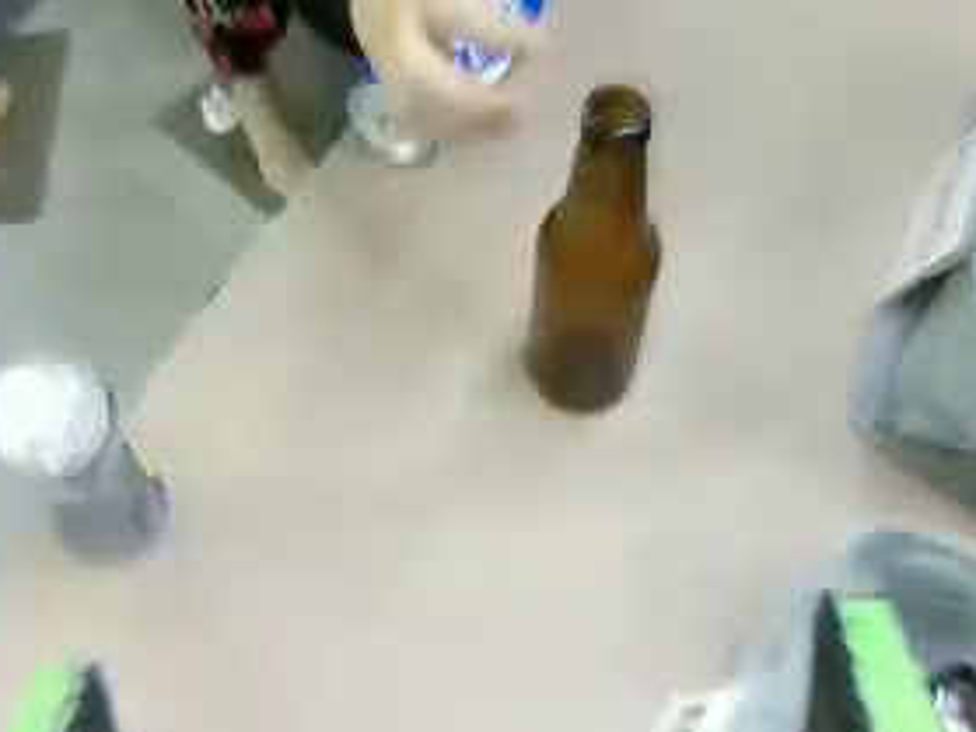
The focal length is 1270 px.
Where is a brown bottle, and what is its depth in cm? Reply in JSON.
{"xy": [592, 281], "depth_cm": 51.4}
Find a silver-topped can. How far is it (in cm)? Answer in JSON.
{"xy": [78, 464], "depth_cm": 48.1}
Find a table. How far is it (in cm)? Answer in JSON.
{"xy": [400, 590], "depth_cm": 55.4}
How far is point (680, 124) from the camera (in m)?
0.69
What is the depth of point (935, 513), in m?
0.57
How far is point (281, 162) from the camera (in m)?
1.77
